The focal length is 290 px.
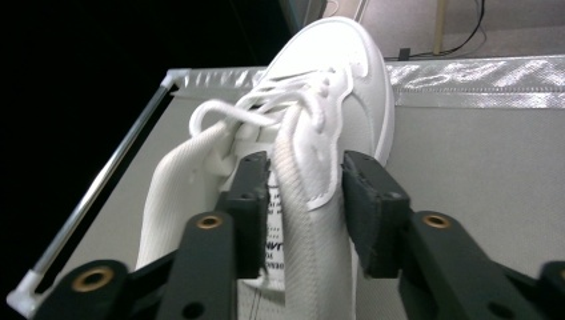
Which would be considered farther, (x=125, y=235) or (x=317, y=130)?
(x=125, y=235)

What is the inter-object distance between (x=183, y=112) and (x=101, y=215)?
0.124 metres

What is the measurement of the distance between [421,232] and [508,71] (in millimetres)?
181

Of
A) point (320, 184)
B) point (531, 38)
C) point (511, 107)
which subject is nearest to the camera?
point (320, 184)

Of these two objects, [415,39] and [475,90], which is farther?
[415,39]

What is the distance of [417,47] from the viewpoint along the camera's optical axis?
1372 millimetres

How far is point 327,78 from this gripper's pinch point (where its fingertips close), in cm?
5.0

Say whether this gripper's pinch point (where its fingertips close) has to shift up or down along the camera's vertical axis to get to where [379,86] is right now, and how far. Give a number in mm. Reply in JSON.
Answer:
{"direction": "up", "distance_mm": 49}

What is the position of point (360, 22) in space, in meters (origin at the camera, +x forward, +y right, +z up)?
(1.643, 0.448, 0.785)

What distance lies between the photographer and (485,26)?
4.233 feet

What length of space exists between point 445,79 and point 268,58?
1241 mm

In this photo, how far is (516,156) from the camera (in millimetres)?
162

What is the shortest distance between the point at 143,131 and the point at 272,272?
0.255 metres

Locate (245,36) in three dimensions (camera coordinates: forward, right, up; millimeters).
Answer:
(1263, -157, 537)

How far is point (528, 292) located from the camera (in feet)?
0.191

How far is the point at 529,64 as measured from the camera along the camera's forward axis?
7.14 inches

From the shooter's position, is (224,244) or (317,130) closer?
(224,244)

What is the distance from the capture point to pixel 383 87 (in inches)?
6.80

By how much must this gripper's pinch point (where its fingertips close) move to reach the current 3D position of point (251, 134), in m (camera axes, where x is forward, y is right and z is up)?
(0.008, -0.022, 0.017)

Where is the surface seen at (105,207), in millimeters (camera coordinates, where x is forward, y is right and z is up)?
(265, -162, -44)

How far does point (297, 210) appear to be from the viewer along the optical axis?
0.078 meters

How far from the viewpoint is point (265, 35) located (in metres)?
1.283

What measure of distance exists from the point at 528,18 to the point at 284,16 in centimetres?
105.1

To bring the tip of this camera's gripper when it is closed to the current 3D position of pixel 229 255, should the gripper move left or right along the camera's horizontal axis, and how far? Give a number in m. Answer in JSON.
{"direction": "left", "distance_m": 0.020}

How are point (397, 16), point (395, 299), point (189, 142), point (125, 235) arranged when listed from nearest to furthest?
point (189, 142) → point (395, 299) → point (125, 235) → point (397, 16)

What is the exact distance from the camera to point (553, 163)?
0.154 meters

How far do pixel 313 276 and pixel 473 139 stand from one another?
0.153 meters
